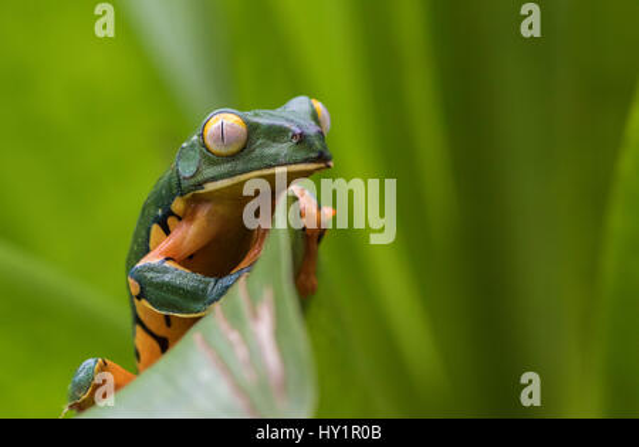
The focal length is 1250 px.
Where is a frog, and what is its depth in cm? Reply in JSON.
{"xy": [209, 227], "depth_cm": 19.8}
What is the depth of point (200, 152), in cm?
19.3
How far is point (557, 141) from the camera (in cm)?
23.2
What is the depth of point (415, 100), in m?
0.26
